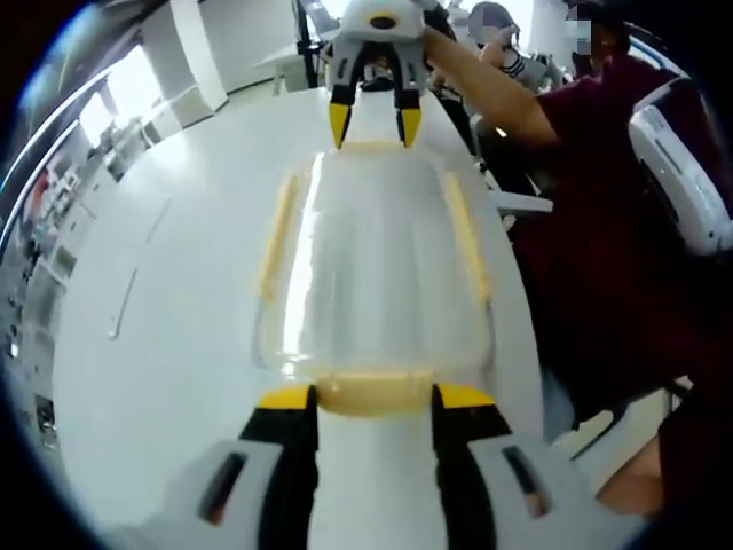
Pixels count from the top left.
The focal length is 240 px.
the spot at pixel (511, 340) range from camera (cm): 20.0
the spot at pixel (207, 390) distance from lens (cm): 19.1
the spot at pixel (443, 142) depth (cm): 36.3
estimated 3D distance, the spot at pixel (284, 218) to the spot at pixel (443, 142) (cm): 32.1
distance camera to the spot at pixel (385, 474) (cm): 15.3
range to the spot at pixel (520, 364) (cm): 18.7
